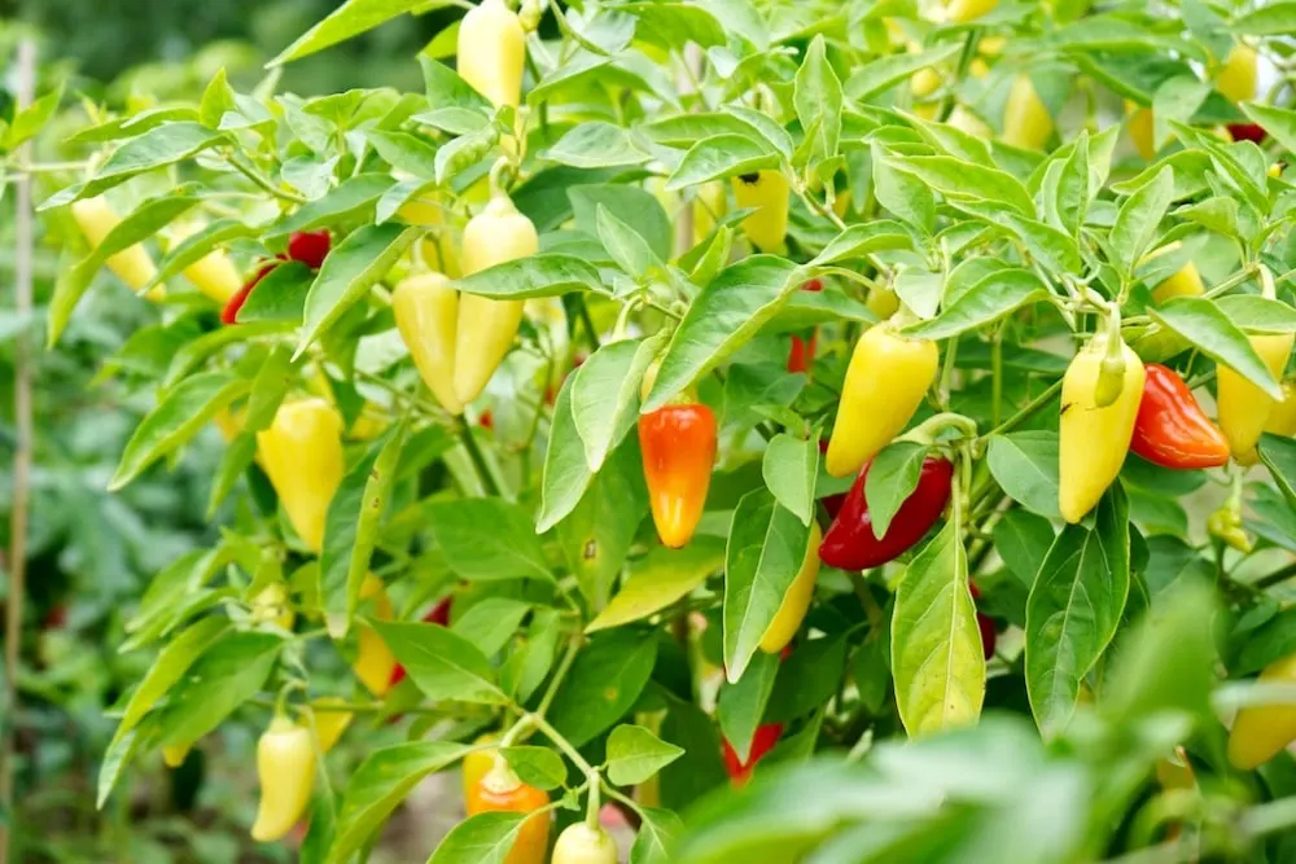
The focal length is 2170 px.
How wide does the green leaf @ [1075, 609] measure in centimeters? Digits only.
4.1
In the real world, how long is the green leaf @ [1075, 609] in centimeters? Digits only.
11.1
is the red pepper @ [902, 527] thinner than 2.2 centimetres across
No.
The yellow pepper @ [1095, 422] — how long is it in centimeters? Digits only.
7.9
